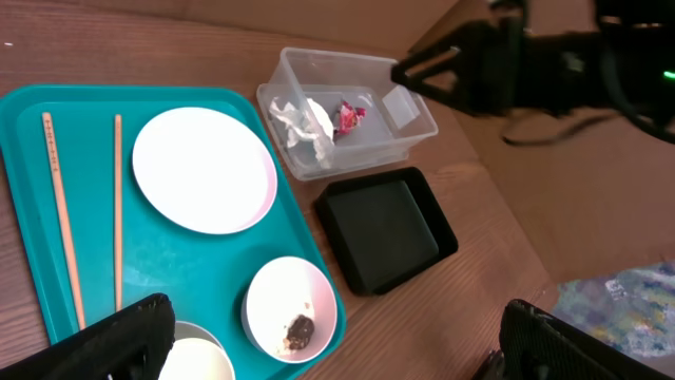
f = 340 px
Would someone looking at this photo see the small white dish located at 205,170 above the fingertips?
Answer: yes
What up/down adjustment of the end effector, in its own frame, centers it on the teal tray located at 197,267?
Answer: 18.6 centimetres down
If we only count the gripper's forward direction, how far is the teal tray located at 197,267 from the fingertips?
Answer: 25.1 centimetres
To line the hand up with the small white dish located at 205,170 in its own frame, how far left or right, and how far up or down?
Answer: 17.8 centimetres left and 10.5 centimetres down
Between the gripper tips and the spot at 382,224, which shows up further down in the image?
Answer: the gripper tips
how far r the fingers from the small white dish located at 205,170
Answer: 40.9 centimetres
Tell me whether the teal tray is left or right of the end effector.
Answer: left
